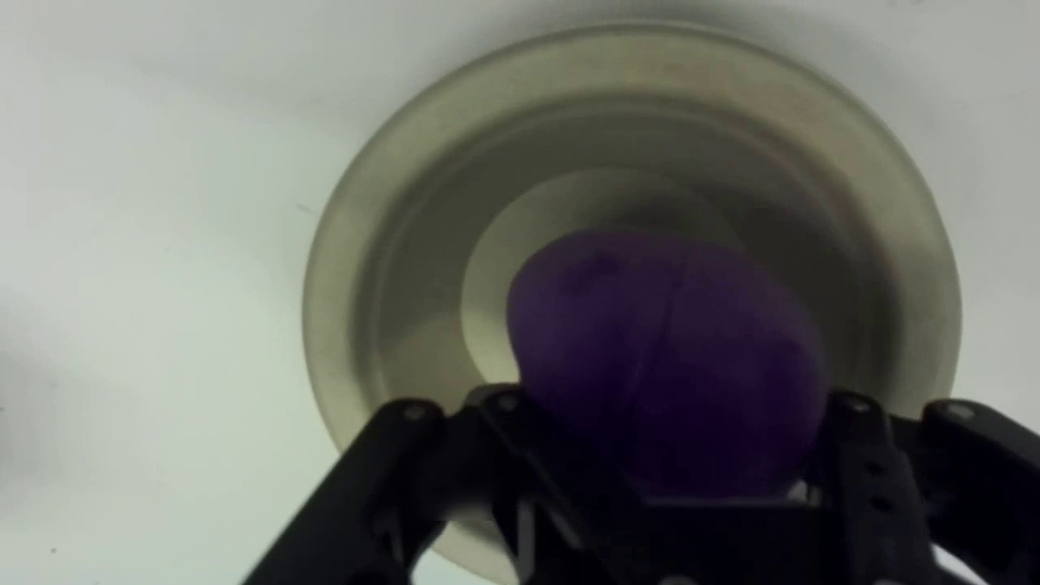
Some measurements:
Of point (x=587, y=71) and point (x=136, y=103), point (x=136, y=103) is lower.
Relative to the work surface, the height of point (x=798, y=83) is 3.6 cm.
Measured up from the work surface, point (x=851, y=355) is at 3.0 cm.
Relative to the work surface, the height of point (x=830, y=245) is 2.6 cm.
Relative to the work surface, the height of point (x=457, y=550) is 3.8 cm.
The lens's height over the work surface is 17.2 cm.
